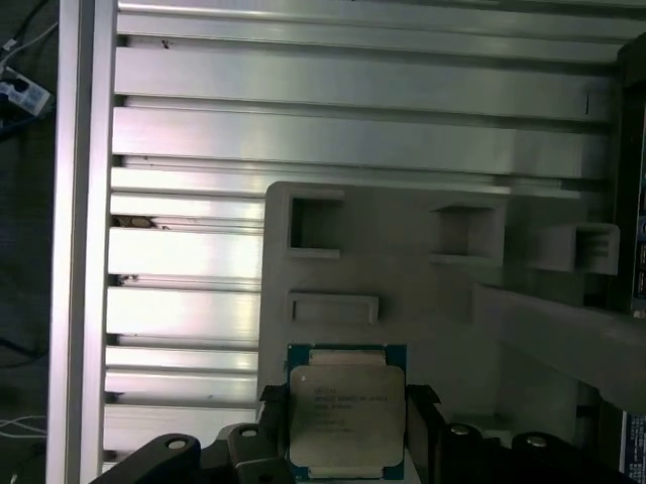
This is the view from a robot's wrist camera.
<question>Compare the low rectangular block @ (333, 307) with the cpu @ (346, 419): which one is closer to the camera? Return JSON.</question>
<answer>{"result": "cpu"}</answer>
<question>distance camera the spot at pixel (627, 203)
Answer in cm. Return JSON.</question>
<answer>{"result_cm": 25.5}</answer>
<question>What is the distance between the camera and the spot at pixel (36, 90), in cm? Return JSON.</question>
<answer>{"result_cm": 102.6}</answer>
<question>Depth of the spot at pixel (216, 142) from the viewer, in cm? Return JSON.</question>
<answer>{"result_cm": 26.3}</answer>
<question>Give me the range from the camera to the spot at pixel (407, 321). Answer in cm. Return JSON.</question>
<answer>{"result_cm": 26.4}</answer>
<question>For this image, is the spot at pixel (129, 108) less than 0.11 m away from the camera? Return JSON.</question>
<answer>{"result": false}</answer>
